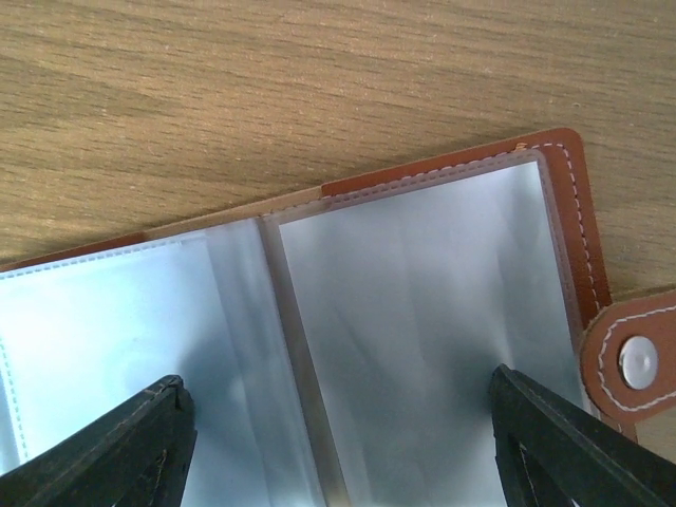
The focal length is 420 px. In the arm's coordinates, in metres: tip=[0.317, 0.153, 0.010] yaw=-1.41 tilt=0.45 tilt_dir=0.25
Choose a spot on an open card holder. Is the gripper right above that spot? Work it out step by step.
Open card holder: pixel (423, 306)
Where the gripper would land: (341, 397)
Error right in the image ≈ 0.019 m
Error up in the image ≈ 0.021 m
Image right, in the arm's axes = (cos(yaw), sin(yaw)) = (cos(-1.41), sin(-1.41)) = (0.160, -0.987)
Image up, in the arm's axes = (-sin(yaw), cos(yaw)) = (0.987, 0.160)
Move = error right × image right + error up × image up = 0.019 × (0.160, -0.987) + 0.021 × (0.987, 0.160) = (0.024, -0.015) m
Goal = tip + move = (0.317, 0.153) + (0.024, -0.015) = (0.341, 0.138) m
Length of the move = √(0.024² + (-0.015)²) = 0.028 m
Lined up (within 0.02 m)? 0.028 ≥ 0.02, so no
